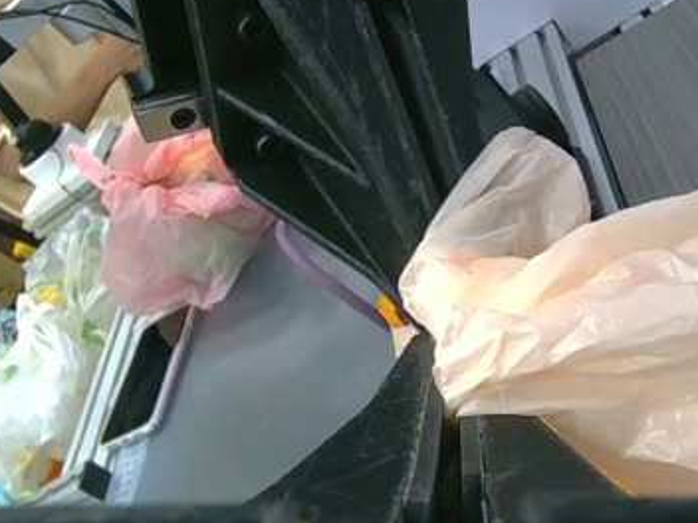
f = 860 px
pixel (x=119, y=20) depth (metres): 0.780
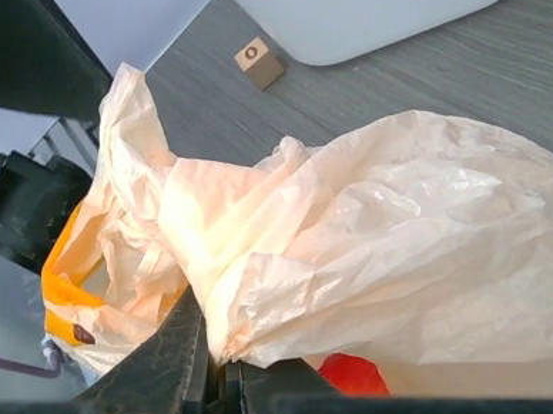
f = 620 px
pixel (x=247, y=258) depth (metres): 0.100
